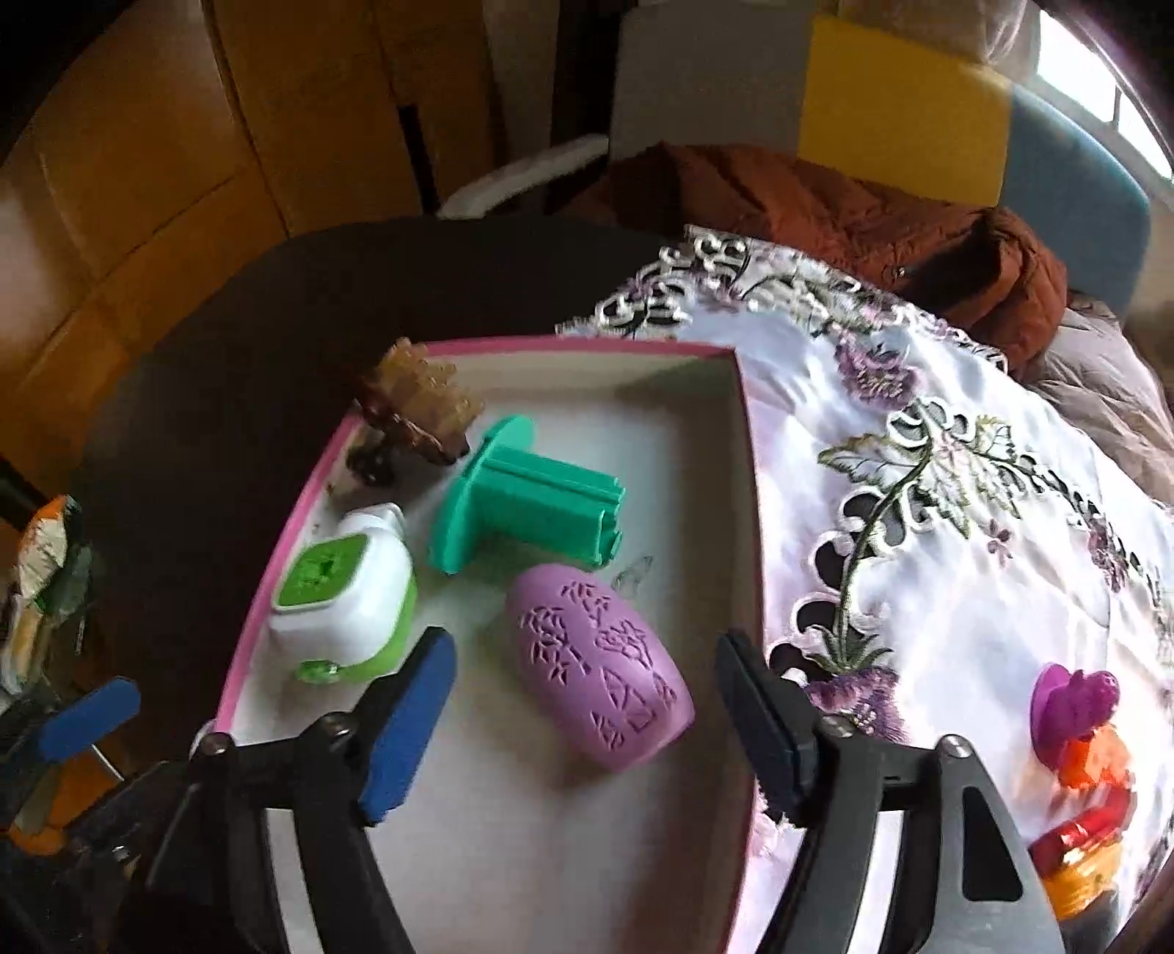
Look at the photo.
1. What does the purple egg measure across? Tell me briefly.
Around 0.04 m, I'd say.
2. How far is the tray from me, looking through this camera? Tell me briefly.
Somewhere near 0.15 m.
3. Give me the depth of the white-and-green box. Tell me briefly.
Depth: 0.12 m.
